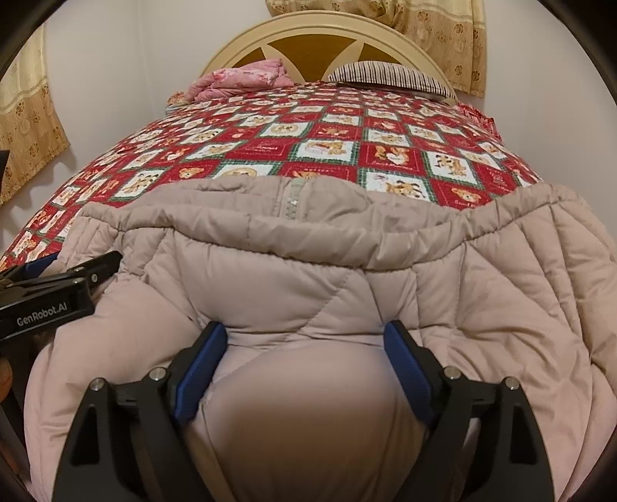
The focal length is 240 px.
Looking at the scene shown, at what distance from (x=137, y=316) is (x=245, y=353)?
0.05 m

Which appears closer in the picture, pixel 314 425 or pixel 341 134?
pixel 314 425

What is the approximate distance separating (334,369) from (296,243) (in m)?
0.05

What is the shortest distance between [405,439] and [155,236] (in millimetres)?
151

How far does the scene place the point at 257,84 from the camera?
2.950ft

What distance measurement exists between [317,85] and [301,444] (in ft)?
4.33

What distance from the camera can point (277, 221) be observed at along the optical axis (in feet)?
0.33

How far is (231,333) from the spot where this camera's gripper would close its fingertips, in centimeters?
4.3

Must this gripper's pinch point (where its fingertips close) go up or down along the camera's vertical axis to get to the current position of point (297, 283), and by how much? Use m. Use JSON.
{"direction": "up", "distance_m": 0.028}

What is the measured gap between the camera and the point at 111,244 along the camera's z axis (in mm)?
134

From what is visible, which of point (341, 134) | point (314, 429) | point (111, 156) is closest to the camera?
point (314, 429)

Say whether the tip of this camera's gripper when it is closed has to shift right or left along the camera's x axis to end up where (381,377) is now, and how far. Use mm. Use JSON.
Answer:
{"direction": "right", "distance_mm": 30}

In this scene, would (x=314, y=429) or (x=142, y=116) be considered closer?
(x=314, y=429)

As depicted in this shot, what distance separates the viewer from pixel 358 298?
0.324 ft

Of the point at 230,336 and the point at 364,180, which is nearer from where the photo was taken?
the point at 230,336

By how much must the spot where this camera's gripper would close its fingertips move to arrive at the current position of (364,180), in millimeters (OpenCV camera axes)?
(68, -127, 114)

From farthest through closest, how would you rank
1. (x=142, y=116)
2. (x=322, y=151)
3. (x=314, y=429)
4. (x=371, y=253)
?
(x=142, y=116) → (x=322, y=151) → (x=371, y=253) → (x=314, y=429)

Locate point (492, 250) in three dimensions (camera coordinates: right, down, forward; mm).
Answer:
(106, -7, 99)

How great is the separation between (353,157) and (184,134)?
1.454 feet

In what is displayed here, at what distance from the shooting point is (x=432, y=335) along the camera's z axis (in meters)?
0.10

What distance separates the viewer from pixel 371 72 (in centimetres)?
83.0

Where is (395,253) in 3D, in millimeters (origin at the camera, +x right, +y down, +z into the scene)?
(41, -4, 98)

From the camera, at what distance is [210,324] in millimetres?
98

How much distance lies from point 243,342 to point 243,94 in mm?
1157

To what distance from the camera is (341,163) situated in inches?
10.78

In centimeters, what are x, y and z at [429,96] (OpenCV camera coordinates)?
(62.8, -81.5, 81.4)

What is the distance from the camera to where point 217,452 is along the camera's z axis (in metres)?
0.06
